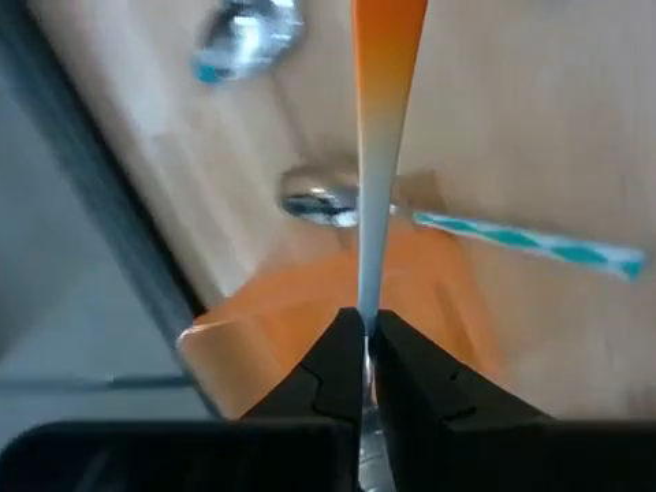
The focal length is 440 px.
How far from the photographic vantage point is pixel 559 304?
10.20 inches

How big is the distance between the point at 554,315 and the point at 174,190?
0.262 metres

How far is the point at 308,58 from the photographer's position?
242 millimetres

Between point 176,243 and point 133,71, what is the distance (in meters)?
0.123

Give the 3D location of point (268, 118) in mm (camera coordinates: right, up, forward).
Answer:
(-36, 77, 266)

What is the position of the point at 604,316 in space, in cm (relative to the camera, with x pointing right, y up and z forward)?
(16.0, -4.1, 25.4)

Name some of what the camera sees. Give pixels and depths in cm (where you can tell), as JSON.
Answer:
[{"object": "orange tray", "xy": [283, 340]}, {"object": "teal striped spoon", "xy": [515, 245], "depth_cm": 24.2}, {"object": "orange-handled spoon", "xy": [380, 123]}]

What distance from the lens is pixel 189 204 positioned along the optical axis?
315 mm

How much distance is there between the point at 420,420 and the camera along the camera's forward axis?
0.067 meters

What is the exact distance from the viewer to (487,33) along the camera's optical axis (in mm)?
210

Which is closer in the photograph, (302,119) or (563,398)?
(302,119)

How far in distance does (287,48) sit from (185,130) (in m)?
0.092

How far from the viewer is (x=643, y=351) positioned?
256 millimetres

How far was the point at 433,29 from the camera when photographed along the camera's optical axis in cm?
21.6

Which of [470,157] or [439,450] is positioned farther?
[470,157]

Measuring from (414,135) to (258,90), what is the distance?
95 millimetres

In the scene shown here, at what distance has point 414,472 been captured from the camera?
0.235 ft

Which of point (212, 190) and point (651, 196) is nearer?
point (651, 196)
